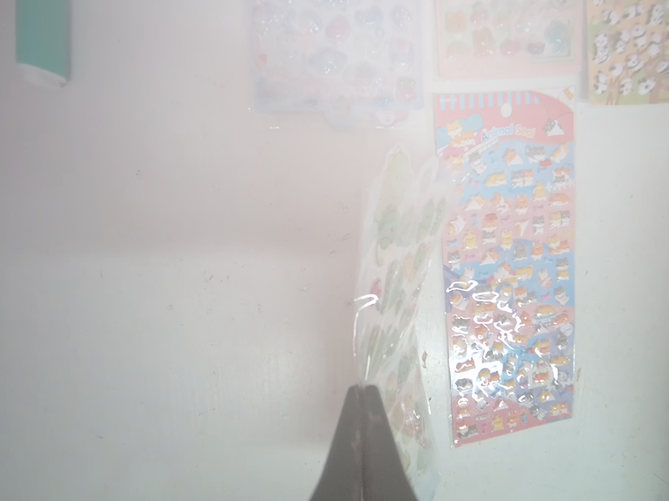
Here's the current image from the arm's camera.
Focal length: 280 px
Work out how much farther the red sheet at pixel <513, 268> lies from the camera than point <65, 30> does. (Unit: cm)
Roughly 3.6 cm.
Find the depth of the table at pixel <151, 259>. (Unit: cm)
Roughly 16.4 cm.
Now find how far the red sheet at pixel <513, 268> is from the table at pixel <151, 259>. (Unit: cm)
Roughly 22.0 cm.
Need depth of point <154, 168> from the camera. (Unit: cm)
Roughly 15.7 cm.
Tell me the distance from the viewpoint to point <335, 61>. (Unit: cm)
Roughly 15.4 cm.
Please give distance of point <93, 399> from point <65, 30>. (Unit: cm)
Roughly 17.9 cm.
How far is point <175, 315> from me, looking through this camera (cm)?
Roughly 16.9 cm.
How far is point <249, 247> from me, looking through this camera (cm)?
Roughly 16.6 cm.
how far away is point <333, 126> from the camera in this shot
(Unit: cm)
Roughly 15.9 cm.
